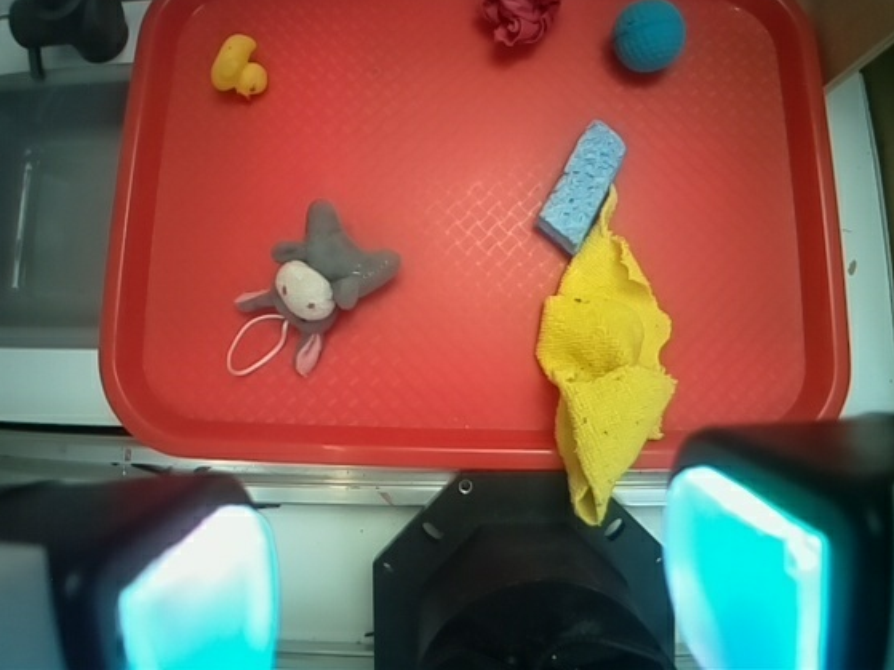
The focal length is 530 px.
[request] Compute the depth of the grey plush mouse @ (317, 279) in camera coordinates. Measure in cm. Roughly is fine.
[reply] 28 cm.
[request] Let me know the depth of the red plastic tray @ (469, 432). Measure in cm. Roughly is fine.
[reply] 29 cm.
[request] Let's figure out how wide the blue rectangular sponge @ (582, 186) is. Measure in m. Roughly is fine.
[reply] 0.03 m.
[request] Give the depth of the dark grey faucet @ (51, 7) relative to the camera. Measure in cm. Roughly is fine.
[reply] 28 cm.
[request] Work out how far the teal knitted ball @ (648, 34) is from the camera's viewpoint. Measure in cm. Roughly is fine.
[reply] 29 cm.
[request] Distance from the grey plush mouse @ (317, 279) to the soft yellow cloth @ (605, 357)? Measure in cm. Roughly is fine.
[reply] 16 cm.
